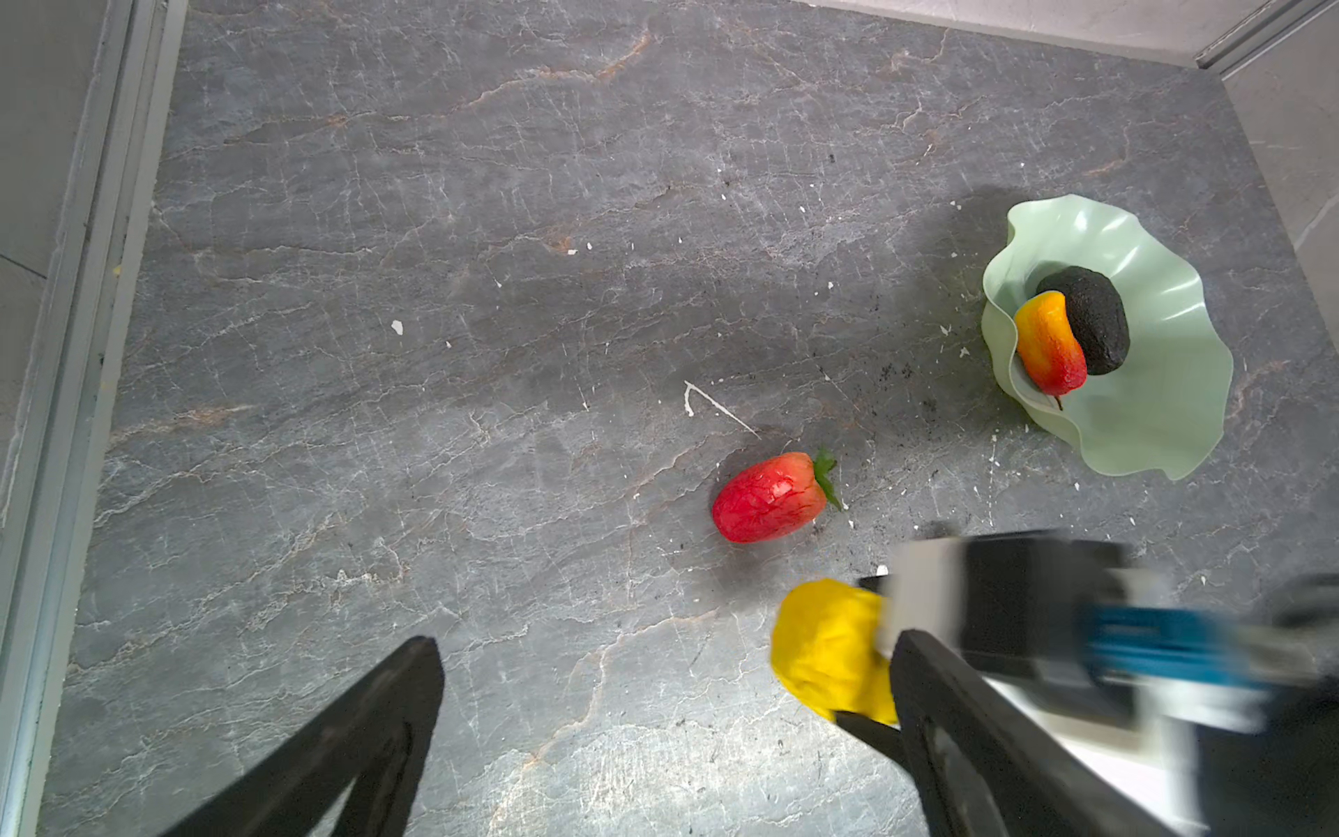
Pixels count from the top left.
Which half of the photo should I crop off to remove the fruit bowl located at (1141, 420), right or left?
Right
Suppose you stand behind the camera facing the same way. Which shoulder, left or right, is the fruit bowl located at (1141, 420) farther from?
Left
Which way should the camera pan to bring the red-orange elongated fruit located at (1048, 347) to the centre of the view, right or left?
Right
